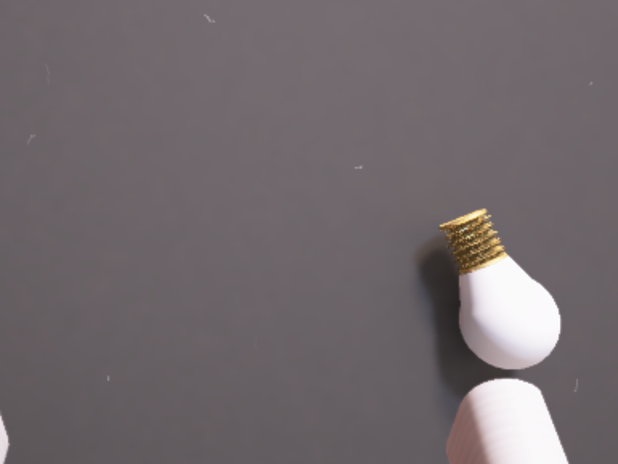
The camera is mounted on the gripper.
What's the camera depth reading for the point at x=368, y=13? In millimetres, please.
approximately 188 mm
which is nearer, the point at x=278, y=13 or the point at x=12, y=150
the point at x=12, y=150
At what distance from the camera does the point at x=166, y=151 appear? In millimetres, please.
approximately 162 mm
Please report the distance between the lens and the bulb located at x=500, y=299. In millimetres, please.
approximately 164 mm
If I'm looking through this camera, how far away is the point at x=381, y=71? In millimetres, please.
approximately 186 mm
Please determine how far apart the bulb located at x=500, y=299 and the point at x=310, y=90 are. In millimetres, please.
approximately 66 mm
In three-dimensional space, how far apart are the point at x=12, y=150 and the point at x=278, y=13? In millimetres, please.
approximately 74 mm
